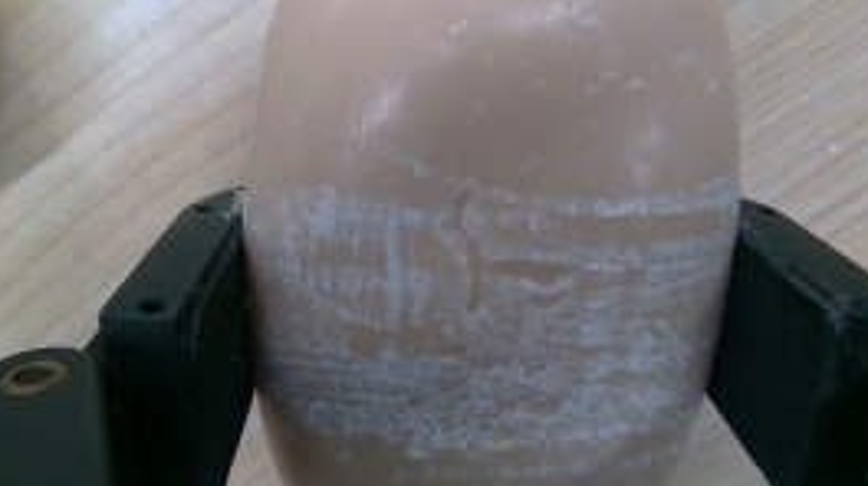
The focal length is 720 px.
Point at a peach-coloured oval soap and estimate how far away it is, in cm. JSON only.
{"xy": [491, 185], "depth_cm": 7.1}
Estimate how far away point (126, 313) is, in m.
0.068
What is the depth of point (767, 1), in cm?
11.1
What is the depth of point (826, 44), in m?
0.113
